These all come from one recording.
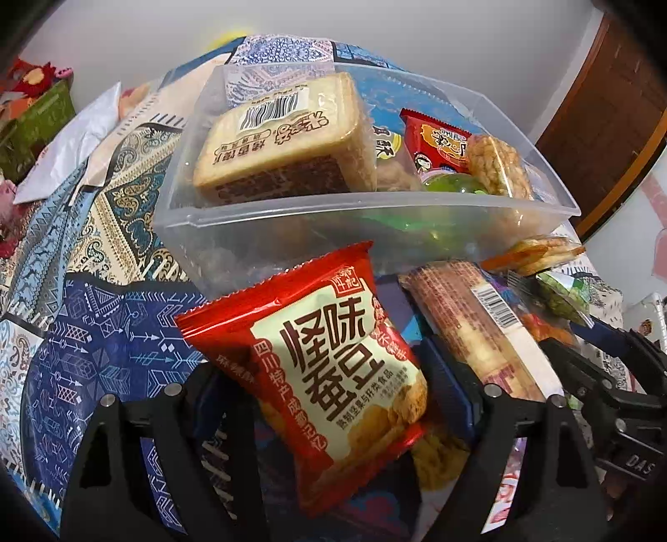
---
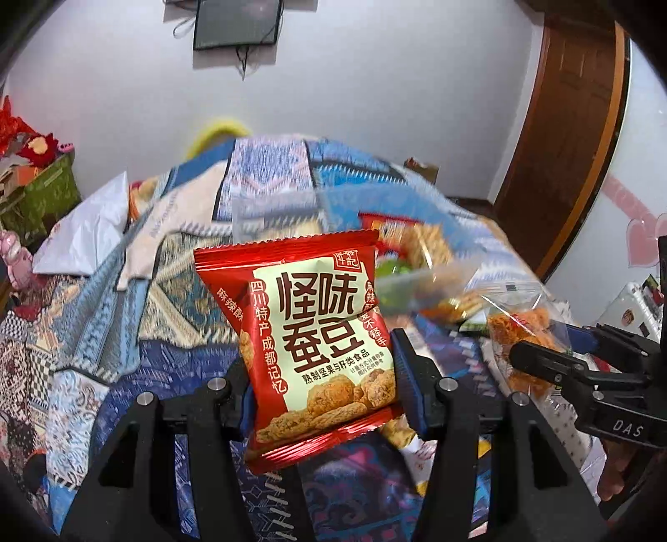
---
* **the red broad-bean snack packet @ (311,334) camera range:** 96 millimetres
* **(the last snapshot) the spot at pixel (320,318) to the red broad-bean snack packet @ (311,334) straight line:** 8 millimetres
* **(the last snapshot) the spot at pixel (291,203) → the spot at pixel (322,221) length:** 57 millimetres
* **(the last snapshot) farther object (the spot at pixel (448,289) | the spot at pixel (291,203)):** the spot at pixel (291,203)
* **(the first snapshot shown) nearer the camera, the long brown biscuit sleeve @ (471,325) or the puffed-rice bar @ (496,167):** the long brown biscuit sleeve
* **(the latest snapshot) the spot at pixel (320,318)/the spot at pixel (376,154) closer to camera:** the spot at pixel (320,318)
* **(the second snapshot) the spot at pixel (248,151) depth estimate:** 487 millimetres
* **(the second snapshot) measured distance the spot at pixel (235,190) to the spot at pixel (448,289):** 365 millimetres
